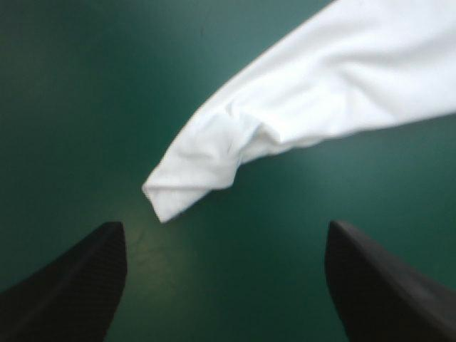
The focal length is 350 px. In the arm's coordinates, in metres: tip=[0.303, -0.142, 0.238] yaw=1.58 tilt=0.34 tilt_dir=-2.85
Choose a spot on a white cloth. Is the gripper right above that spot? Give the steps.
White cloth: at (369, 64)
Spot straight below the gripper: (247, 185)
Offset right in the picture ≈ 0.088 m
Offset up in the picture ≈ 0.086 m
Picture right, in the arm's axes = (cos(yaw), sin(yaw)) = (cos(1.58), sin(1.58)) = (-0.009, 1.000)
Picture up, in the arm's axes = (-sin(yaw), cos(yaw)) = (-1.000, -0.009)
Move = offset right × picture right + offset up × picture up = 0.088 × (-0.009, 1.000) + 0.086 × (-1.000, -0.009) = (-0.087, 0.087) m
Target = tip + move = (0.303, -0.142) + (-0.087, 0.087) = (0.216, -0.055) m
Distance to move = √((-0.087)² + 0.087²) = 0.123 m
Lined up (within 0.02 m)? 0.123 ≥ 0.02, so no
